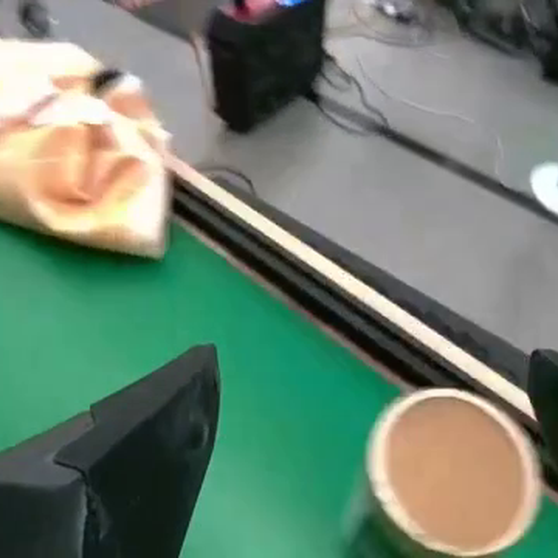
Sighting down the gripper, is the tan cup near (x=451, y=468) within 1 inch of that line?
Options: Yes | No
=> No
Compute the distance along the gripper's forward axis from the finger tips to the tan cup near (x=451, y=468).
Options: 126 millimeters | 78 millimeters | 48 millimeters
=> 48 millimeters
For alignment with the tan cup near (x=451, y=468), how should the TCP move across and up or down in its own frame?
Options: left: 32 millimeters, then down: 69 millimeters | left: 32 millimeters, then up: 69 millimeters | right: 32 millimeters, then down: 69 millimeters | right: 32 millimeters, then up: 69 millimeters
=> right: 32 millimeters, then down: 69 millimeters
